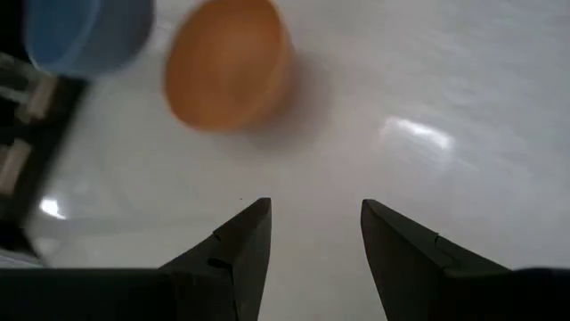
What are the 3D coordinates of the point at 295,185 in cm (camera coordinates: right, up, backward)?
(0.5, -2.1, -28.9)

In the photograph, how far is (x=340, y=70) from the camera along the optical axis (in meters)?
0.285

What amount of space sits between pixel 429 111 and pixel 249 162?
182mm

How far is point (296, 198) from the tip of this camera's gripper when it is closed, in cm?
17.8

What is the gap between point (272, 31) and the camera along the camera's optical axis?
0.304 m

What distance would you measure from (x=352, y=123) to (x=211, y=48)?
0.197 meters

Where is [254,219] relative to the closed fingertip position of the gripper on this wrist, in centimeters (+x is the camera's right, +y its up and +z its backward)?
(-2.1, 0.2, 2.4)

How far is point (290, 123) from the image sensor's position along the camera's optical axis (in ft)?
0.992

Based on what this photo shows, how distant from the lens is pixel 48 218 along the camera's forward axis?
0.474 meters

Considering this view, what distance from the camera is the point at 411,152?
246mm

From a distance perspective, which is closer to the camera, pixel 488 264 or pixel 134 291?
pixel 134 291

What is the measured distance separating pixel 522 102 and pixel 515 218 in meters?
0.086

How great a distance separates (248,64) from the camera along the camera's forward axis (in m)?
0.326

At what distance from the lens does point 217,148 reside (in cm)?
34.1

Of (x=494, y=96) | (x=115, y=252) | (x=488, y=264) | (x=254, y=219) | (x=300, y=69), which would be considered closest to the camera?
(x=488, y=264)

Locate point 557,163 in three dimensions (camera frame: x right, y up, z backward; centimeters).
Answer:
(18.7, 0.0, -20.2)

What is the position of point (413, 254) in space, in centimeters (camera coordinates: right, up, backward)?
(2.9, -2.1, -6.9)

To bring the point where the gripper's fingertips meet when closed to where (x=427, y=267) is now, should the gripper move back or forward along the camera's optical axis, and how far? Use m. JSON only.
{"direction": "back", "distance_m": 0.046}

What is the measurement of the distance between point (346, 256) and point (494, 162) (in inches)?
5.46

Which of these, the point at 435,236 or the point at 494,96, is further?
the point at 494,96

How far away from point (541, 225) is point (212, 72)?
33.7cm

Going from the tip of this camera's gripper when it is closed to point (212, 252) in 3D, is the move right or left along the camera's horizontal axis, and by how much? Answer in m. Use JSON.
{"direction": "left", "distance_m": 0.028}

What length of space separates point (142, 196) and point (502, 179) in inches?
15.70

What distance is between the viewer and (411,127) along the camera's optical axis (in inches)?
9.77

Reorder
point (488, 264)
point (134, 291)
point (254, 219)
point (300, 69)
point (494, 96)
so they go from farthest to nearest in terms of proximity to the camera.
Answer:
point (300, 69) > point (494, 96) > point (254, 219) > point (488, 264) > point (134, 291)

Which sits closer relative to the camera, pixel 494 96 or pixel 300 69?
pixel 494 96

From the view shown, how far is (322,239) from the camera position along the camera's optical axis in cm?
26.9
